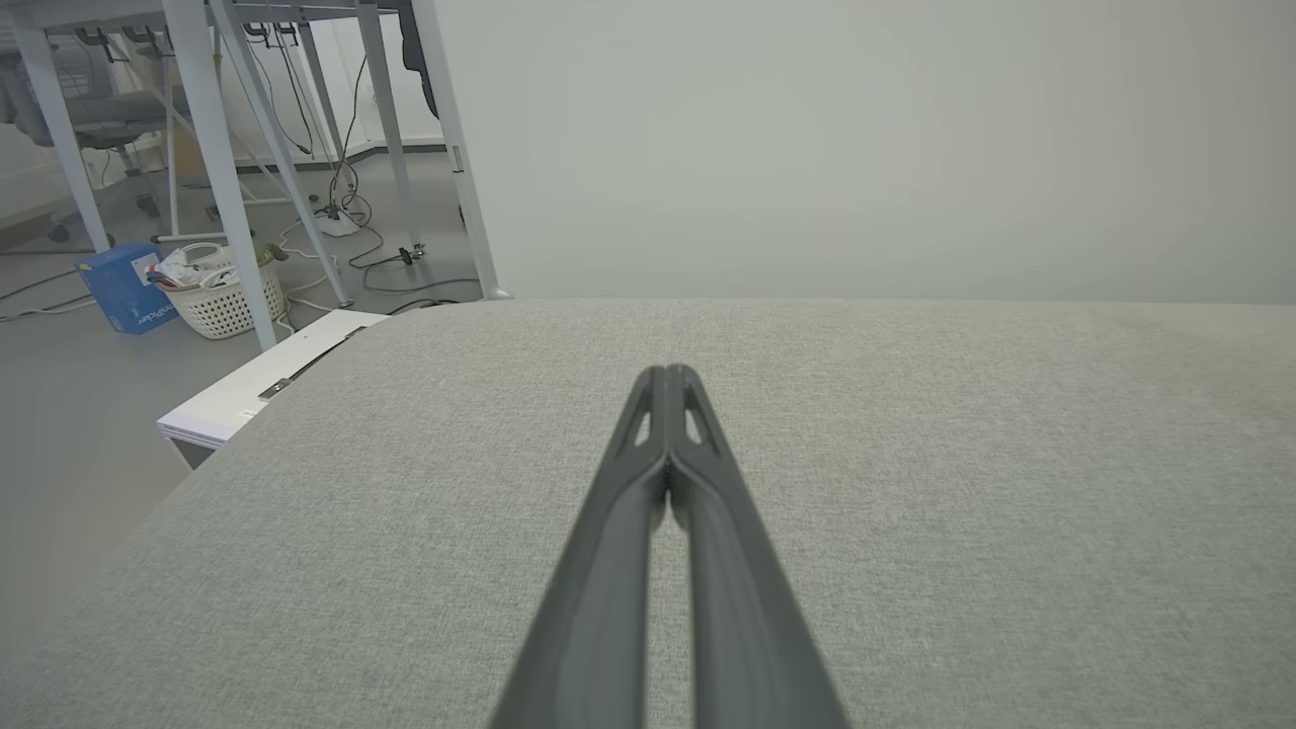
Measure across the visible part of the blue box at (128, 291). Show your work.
True span ≈ 24.0 cm
Edges: (113, 249), (143, 332)
Span in the image = √((143 − 113)² + (332 − 249)²) = 88 px
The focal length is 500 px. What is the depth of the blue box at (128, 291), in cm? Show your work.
Distance from the camera = focal length × true span ÷ span in the image = 500 × 24.0 ÷ 88 = 136.4 cm
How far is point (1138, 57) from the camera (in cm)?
48.8
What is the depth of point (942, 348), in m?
0.366
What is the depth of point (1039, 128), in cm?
54.0
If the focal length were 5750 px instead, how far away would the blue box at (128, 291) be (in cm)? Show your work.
Distance from the camera = focal length × true span ÷ span in the image = 5750 × 24.0 ÷ 88 = 1568.2 cm
